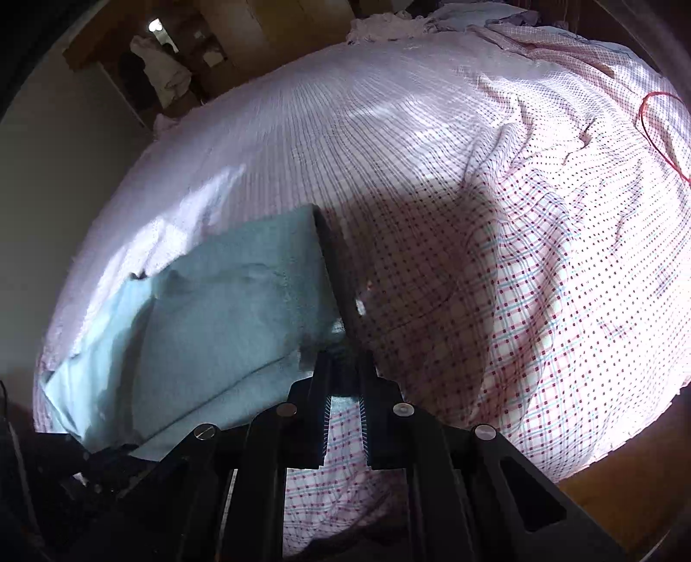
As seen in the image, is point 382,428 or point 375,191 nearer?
point 382,428

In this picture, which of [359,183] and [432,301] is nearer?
[432,301]

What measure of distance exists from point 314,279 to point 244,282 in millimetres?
58

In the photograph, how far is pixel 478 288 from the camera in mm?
132

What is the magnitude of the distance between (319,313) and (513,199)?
0.515 ft

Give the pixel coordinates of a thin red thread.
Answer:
[651,140]

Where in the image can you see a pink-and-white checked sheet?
[540, 276]

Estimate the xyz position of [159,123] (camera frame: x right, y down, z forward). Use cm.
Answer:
(-124.6, -111.7, 115.1)

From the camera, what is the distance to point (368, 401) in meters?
0.09

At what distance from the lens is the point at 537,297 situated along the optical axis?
0.12 metres

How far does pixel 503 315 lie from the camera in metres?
0.12

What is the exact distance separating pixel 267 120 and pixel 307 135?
18.2 centimetres

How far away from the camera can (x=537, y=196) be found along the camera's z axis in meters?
0.14

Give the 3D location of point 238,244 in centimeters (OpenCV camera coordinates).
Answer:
(-8.9, -3.8, 20.3)

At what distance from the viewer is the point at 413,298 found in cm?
14.9

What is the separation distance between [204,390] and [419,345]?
0.14 meters

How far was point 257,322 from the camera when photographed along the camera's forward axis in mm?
170

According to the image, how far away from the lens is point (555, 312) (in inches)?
4.16

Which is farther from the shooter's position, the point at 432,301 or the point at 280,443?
the point at 432,301
